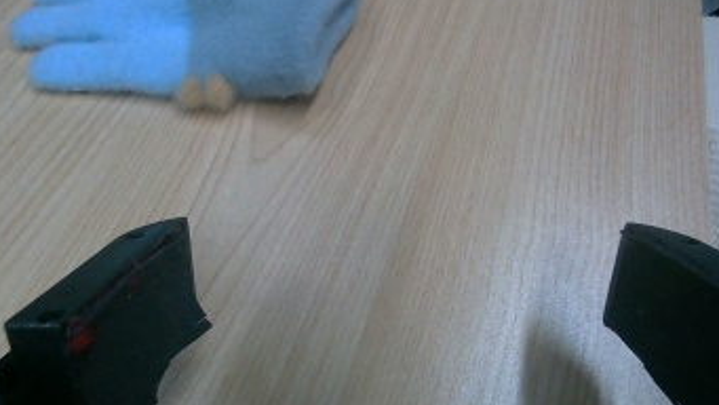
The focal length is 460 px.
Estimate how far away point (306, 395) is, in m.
0.104
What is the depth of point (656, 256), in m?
0.078
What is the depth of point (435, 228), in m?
0.125
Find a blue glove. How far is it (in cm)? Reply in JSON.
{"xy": [205, 39], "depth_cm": 15.0}
